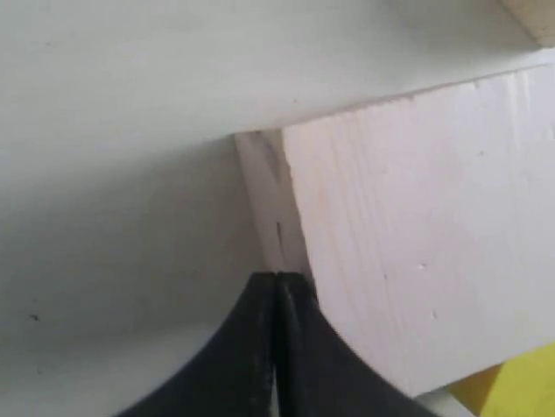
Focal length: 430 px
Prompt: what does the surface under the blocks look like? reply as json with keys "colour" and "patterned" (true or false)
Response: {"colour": "pale grey", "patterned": false}

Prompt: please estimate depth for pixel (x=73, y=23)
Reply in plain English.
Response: Roughly 151 mm from the viewpoint.

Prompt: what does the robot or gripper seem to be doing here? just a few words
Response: handling or approaching a pale block

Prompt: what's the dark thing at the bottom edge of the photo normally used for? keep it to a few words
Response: gripping and picking things up

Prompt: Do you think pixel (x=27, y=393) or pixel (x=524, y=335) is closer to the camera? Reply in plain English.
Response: Pixel (x=524, y=335) is the nearer one.

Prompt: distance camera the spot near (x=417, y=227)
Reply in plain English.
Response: Around 106 mm.

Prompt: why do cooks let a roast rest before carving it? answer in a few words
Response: so it keeps its juices

